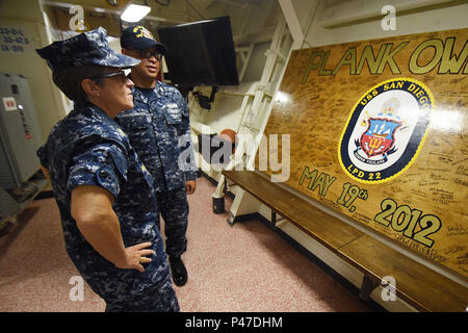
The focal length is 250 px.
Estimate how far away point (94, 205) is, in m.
0.652
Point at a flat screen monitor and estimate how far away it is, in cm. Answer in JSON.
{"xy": [201, 53], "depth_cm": 255.5}
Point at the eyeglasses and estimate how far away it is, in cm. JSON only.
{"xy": [111, 75], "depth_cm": 75.5}
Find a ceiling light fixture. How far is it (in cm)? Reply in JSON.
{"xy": [134, 13], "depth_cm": 269.2}
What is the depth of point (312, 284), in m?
1.580
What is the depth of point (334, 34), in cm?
168.4
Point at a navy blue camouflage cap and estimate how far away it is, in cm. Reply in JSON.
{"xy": [84, 52], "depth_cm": 72.2}
